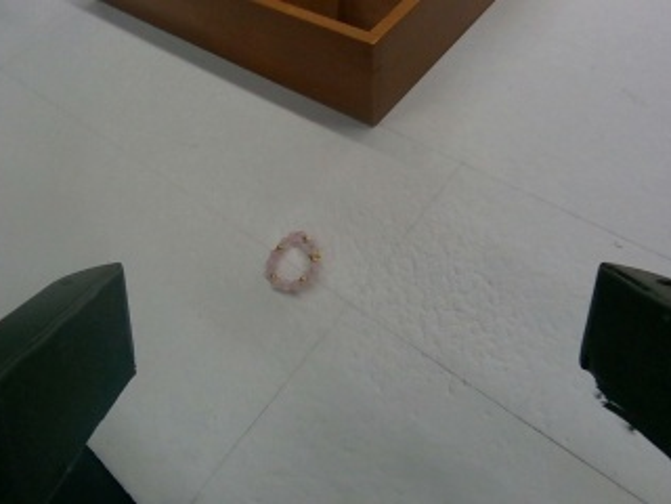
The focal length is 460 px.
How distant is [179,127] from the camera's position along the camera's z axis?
10.09 inches

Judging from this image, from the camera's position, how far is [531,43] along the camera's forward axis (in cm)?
26.6

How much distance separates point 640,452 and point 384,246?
0.117 m

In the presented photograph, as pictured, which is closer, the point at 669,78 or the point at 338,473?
the point at 338,473

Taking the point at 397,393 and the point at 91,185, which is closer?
the point at 397,393

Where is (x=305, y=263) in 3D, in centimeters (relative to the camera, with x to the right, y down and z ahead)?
(-1.4, 0.5, 20.5)

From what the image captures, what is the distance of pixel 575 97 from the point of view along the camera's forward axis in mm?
241

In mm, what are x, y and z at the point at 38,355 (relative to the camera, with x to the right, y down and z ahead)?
(-41, 14, 60)

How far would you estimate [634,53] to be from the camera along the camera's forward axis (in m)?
0.254

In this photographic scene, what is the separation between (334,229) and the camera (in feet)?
0.695

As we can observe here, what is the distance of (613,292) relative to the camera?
0.084 meters

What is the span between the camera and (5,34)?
1.055 ft

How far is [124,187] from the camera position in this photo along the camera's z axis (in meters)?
0.237

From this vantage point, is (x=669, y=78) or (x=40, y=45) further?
(x=40, y=45)

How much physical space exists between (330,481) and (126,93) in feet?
0.819

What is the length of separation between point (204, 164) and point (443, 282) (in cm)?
13.8

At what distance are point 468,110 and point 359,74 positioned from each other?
0.064 metres
